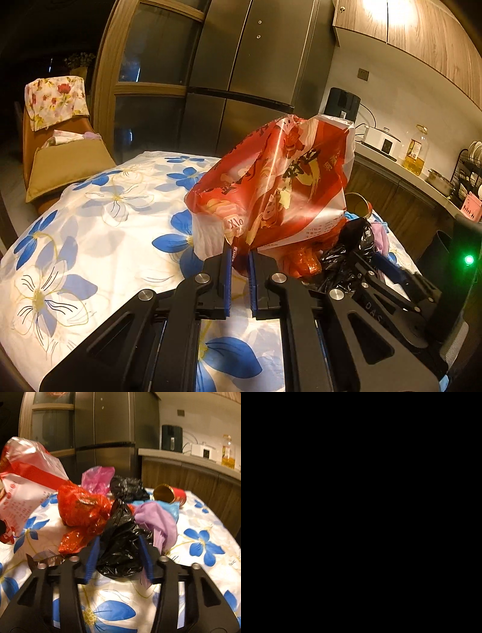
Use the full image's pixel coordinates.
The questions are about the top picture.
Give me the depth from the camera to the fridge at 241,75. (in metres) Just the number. 0.821
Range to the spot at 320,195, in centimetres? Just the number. 10.9
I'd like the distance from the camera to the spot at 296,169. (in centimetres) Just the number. 11.6
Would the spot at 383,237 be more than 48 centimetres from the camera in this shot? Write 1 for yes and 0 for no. 0
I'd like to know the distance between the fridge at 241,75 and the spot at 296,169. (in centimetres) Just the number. 93.7
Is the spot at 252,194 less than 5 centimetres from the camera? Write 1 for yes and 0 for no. 0
